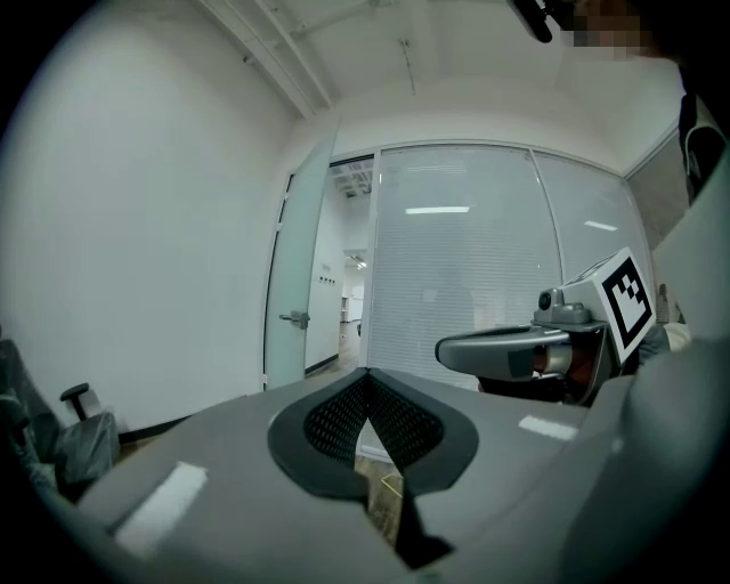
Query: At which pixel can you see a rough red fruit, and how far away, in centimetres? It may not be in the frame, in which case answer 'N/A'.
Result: N/A
